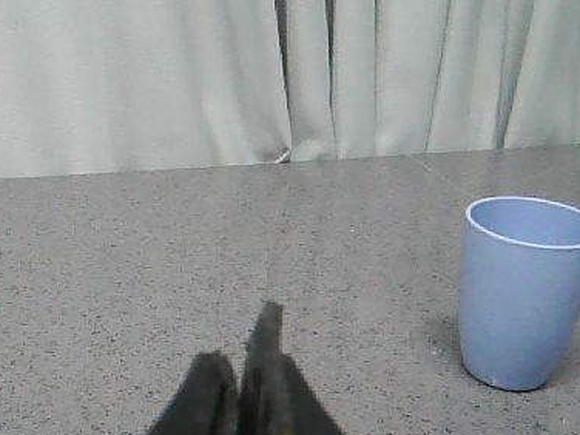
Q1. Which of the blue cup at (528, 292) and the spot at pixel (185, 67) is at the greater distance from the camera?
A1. the spot at pixel (185, 67)

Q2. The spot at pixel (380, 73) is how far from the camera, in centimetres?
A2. 88.4 centimetres

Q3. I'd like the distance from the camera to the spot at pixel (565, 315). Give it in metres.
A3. 0.451 metres

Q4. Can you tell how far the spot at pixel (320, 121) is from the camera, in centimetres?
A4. 86.9 centimetres

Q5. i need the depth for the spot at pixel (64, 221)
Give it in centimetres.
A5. 68.4 centimetres

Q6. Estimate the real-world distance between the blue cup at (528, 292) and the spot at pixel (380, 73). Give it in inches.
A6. 19.4 inches

